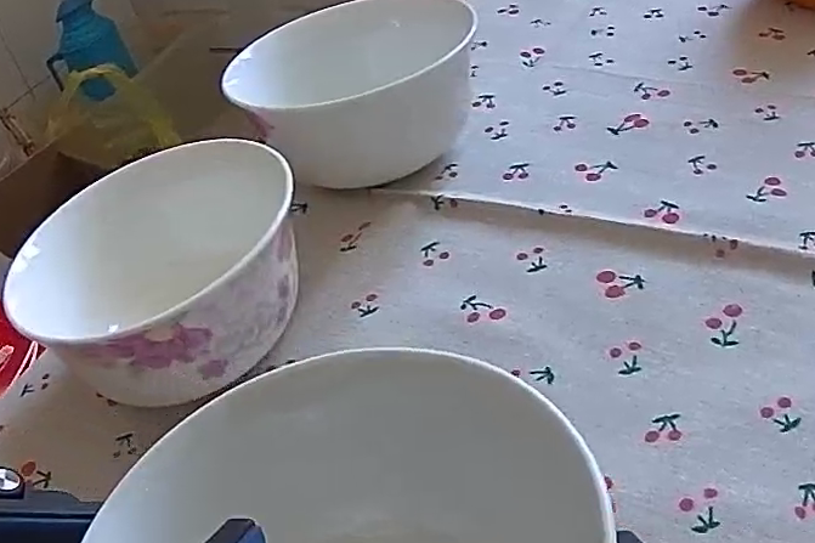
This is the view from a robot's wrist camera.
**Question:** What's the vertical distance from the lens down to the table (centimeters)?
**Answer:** 20.3

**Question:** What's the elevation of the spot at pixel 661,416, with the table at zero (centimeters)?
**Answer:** 0.0

